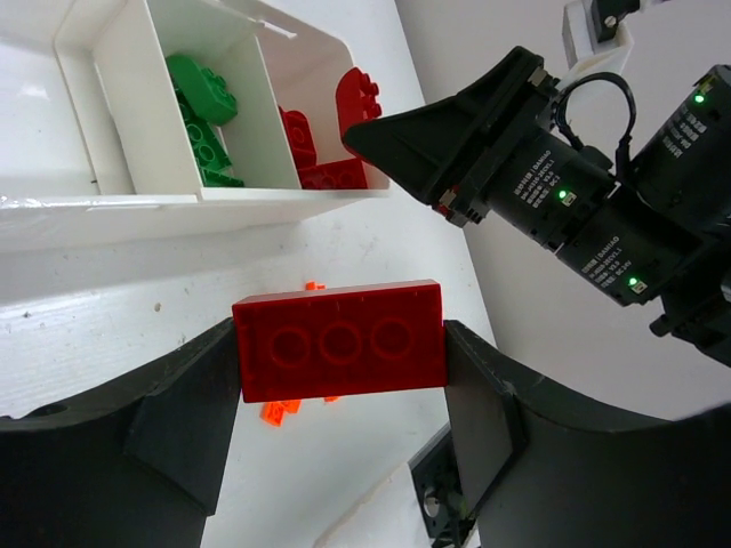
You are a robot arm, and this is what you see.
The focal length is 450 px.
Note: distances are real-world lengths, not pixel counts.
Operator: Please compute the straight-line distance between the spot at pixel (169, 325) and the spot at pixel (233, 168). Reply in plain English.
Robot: 13.5cm
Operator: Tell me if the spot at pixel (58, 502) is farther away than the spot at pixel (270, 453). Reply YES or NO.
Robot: NO
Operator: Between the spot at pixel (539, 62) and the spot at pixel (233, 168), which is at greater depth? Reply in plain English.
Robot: I'd go with the spot at pixel (233, 168).
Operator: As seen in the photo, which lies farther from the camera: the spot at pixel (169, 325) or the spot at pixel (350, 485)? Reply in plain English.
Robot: The spot at pixel (350, 485) lies farther out.
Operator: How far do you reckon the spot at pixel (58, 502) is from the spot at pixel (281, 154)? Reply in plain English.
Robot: Straight line: 29.1cm.
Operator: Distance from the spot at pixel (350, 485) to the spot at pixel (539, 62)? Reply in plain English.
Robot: approx 34.3cm
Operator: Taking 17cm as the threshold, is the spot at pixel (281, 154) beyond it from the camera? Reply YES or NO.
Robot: YES
